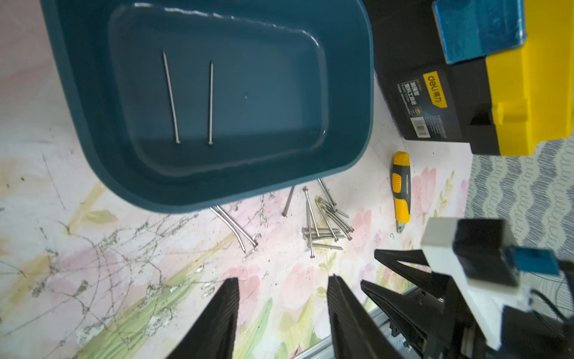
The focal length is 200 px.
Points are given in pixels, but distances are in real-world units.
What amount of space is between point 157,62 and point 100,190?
0.110m

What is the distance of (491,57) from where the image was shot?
0.195 metres

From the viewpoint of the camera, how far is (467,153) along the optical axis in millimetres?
537

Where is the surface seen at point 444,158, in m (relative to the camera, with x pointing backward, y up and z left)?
(-0.470, 0.037, -0.377)

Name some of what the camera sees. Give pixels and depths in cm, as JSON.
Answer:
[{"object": "yellow-and-black utility knife", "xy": [400, 185], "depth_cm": 35.7}]

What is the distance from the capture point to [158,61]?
171 mm

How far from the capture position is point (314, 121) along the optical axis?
263 mm

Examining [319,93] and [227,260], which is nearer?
[227,260]

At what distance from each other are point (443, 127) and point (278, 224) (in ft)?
0.913

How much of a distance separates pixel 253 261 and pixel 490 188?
2.402 feet

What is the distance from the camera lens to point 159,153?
0.587 feet

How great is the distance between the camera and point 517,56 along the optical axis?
0.185 meters

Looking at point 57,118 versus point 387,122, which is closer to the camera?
point 57,118

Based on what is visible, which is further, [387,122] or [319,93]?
[387,122]

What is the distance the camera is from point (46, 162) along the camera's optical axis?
0.148 m

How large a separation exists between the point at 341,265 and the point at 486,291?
211 mm

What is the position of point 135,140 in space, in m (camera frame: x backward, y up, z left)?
(-0.167, 0.027, 0.122)

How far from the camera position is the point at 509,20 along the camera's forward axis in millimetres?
171
